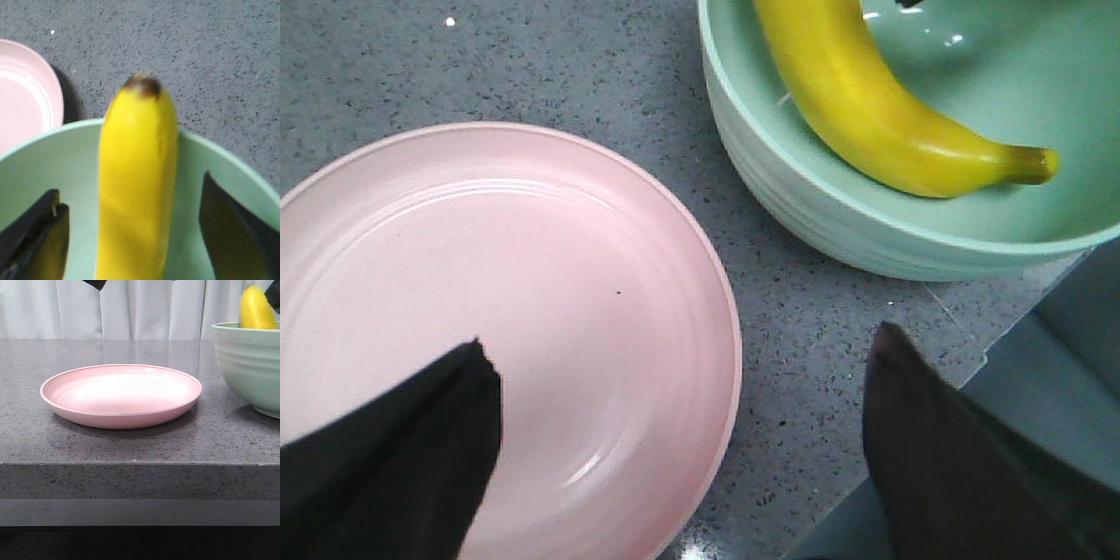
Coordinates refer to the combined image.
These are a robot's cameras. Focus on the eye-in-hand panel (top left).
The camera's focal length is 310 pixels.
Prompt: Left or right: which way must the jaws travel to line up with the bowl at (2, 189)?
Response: Left, judging by the image.

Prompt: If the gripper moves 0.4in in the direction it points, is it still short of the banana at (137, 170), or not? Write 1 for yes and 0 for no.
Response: 1

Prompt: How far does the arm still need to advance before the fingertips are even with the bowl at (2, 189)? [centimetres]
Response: Approx. 6.2cm.

